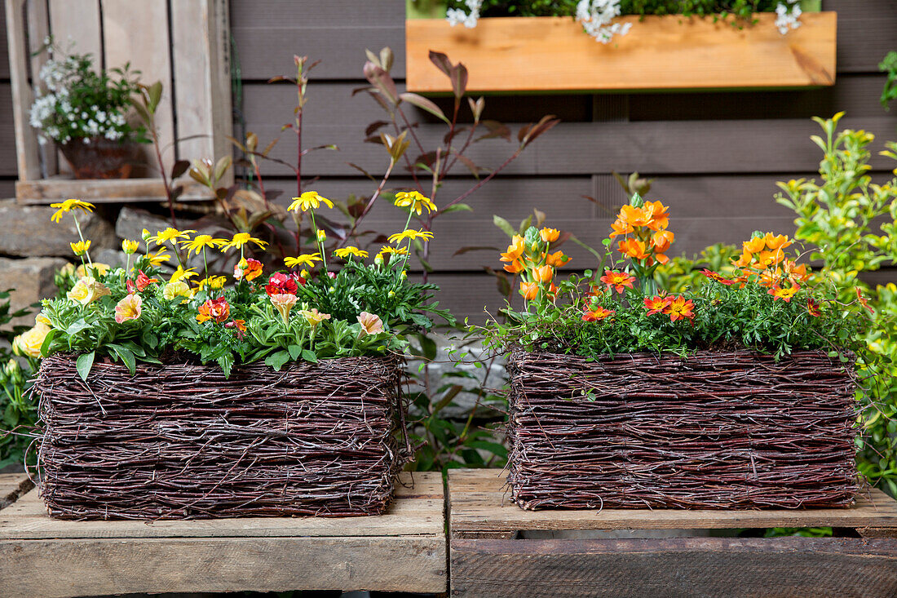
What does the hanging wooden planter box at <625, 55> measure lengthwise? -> around 73 centimeters
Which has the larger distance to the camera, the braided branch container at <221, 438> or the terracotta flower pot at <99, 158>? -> the terracotta flower pot
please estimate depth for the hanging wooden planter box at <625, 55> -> around 129 centimeters
